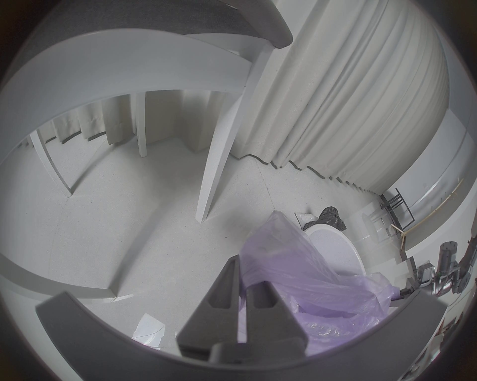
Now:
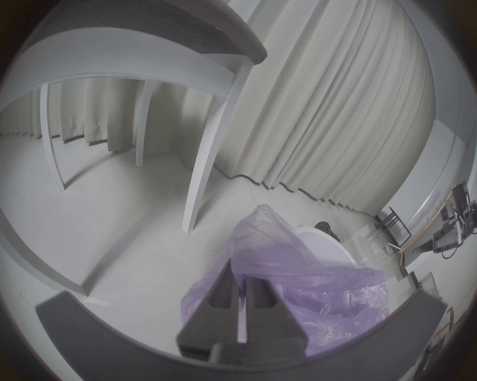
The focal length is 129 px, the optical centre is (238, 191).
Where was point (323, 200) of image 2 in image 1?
[330, 178]
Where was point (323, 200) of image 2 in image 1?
[331, 178]
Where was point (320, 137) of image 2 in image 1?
[332, 116]
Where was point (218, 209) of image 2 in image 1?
[228, 194]
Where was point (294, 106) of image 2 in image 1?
[306, 83]
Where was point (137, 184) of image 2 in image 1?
[144, 176]
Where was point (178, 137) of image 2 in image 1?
[180, 120]
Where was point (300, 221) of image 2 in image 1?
[308, 202]
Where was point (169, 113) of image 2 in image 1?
[168, 96]
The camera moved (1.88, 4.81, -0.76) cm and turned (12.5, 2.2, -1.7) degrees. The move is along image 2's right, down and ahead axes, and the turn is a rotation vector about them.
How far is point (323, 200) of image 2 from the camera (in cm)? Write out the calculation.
Same point in image 1: (331, 178)
Lens distortion: too large to triangulate
Depth ≈ 101.9 cm
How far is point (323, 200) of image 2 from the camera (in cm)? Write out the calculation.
Same point in image 1: (331, 178)
Lens distortion: too large to triangulate
Depth ≈ 101.4 cm
